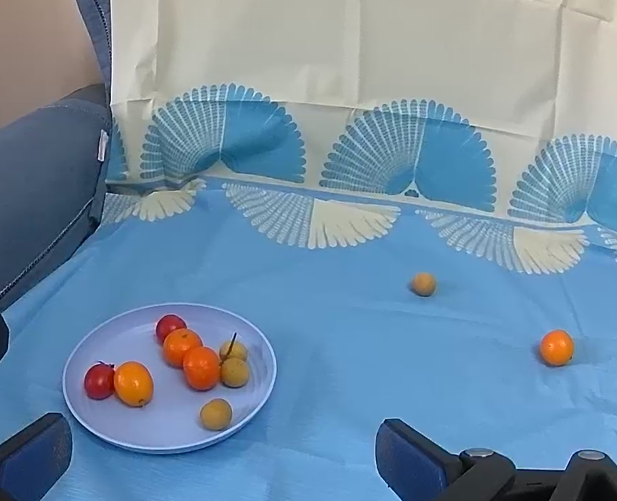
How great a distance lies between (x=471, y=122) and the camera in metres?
0.723

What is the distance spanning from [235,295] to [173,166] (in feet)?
0.946

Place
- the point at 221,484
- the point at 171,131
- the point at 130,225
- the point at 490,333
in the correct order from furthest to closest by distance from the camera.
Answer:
the point at 171,131 → the point at 130,225 → the point at 490,333 → the point at 221,484

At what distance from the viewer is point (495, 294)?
1.918 feet

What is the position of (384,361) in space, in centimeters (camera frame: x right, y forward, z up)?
(7.6, 48.9, -10.7)

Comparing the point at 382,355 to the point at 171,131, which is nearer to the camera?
the point at 382,355

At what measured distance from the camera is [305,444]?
394mm

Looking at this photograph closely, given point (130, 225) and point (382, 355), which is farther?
point (130, 225)

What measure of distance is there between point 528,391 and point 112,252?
516 mm

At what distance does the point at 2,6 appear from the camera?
857 millimetres

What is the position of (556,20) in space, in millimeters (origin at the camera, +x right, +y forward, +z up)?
(389, 656, 354)

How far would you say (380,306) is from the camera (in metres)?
0.563

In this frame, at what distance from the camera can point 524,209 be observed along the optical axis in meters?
0.740

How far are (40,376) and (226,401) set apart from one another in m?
0.183

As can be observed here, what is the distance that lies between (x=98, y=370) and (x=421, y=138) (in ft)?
1.808

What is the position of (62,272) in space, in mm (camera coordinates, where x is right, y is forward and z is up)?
(-290, 553, -22)

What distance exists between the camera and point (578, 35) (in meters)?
0.657

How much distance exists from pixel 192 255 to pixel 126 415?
264 millimetres

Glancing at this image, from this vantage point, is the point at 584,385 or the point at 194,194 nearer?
the point at 584,385

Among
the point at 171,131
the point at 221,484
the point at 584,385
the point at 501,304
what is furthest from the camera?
the point at 171,131

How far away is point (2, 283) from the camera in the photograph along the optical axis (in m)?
0.500

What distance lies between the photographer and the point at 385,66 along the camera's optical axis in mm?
708

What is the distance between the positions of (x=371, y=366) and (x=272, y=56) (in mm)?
472
